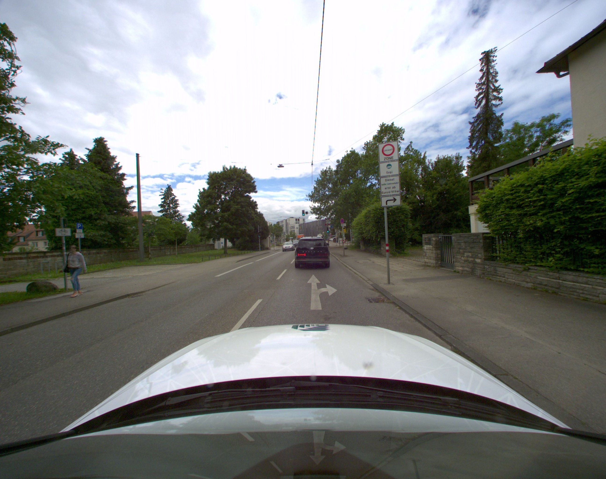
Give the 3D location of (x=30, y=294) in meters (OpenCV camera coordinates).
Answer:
(-9.85, 1.98, 8.07)

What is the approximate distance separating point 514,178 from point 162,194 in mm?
37686

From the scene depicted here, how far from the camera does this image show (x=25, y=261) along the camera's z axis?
1389 cm

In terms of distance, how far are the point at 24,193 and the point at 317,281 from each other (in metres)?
8.89

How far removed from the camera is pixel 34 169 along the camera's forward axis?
22.0 feet

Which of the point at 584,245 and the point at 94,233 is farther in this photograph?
the point at 94,233

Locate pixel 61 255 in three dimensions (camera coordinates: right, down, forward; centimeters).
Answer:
(-1738, 125, 1604)

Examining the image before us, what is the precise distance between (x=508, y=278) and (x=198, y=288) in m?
9.52

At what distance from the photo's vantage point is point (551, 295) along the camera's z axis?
4778 mm

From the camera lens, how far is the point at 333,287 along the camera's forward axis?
722 cm

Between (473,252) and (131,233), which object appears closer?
(473,252)

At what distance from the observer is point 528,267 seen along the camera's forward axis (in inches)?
218

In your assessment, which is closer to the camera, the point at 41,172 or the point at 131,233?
the point at 41,172

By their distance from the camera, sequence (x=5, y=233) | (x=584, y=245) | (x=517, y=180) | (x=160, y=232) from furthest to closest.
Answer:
(x=160, y=232) > (x=5, y=233) > (x=517, y=180) > (x=584, y=245)

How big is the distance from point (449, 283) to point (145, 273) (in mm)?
15938

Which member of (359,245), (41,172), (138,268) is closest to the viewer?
(41,172)

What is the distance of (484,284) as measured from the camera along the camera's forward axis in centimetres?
619

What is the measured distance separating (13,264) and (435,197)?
29130 millimetres

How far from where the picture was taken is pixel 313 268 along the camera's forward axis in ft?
39.6

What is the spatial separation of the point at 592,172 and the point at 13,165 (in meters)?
12.8

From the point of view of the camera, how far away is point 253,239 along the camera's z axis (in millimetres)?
41038

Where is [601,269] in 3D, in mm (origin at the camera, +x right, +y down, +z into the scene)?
(5510, 573, 4243)

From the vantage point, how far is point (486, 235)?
6911 mm
